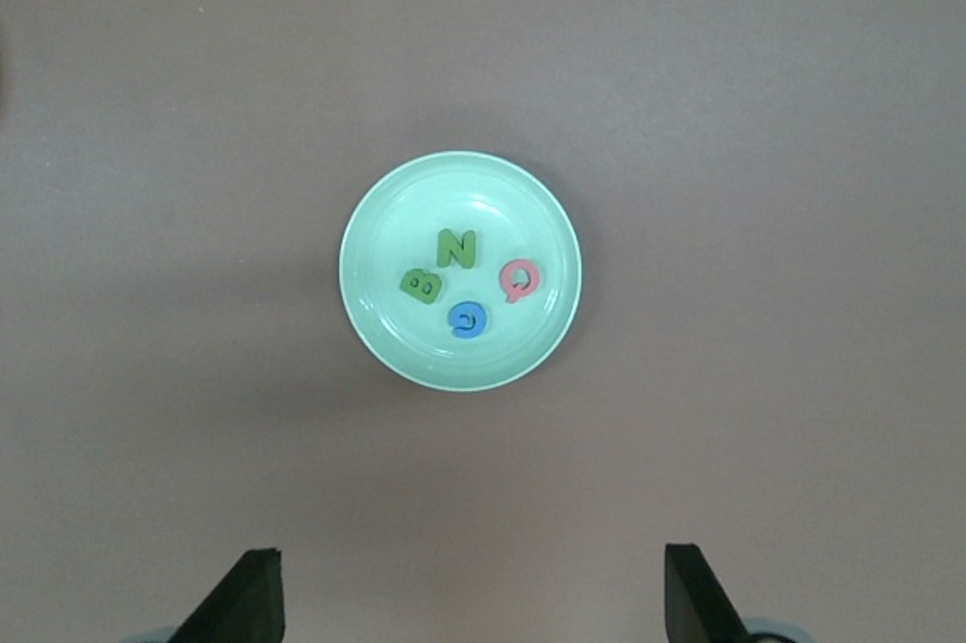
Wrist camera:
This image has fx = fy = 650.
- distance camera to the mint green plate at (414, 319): 56 cm
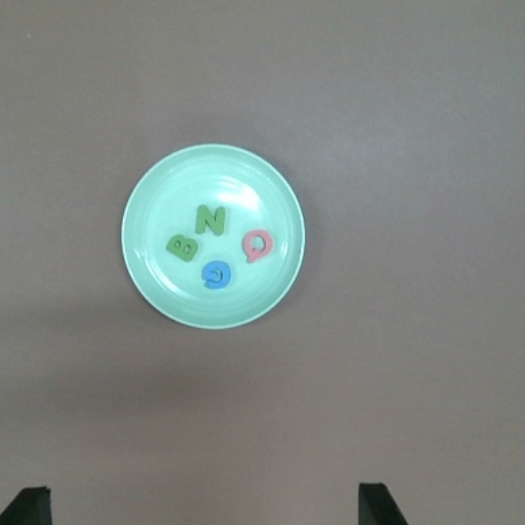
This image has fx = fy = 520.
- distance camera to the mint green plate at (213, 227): 58 cm
